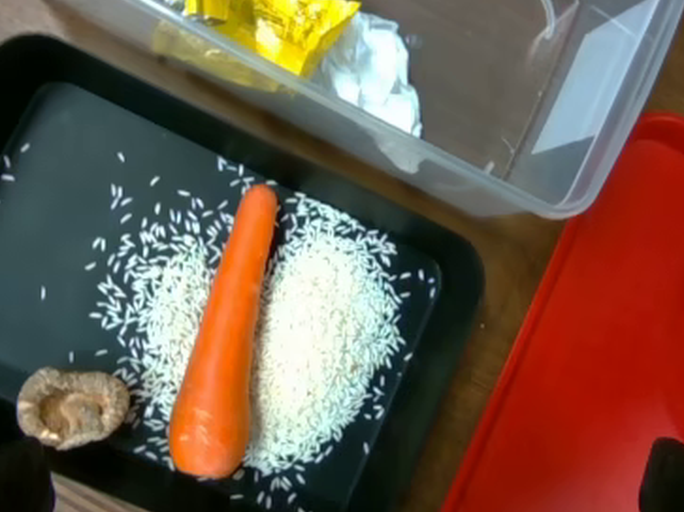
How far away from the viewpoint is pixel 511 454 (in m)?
0.356

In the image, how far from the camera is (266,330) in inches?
13.19

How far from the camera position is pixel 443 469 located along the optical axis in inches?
13.81

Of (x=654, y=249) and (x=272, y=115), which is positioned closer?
(x=272, y=115)

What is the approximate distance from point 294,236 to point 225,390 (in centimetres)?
9.4

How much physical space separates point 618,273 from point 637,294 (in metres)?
0.018

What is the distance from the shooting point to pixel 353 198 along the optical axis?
0.340 metres

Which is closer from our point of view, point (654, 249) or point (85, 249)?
point (85, 249)

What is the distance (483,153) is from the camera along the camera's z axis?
0.367m

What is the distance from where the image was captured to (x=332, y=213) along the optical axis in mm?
349

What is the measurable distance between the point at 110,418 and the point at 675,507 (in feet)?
0.896

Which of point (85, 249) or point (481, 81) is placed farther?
point (481, 81)

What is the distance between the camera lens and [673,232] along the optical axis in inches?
15.00

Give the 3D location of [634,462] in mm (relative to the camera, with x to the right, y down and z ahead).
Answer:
(178, 125, 367)

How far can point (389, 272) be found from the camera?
0.351 m

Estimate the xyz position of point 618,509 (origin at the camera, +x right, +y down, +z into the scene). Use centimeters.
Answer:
(16.7, 15.3, 36.4)

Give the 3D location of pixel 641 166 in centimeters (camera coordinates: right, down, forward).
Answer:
(18.9, -5.6, 38.0)

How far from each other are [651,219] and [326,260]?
207 mm

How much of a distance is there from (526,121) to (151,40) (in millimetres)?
220

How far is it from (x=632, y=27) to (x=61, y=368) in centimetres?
34.2

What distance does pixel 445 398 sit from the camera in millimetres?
354
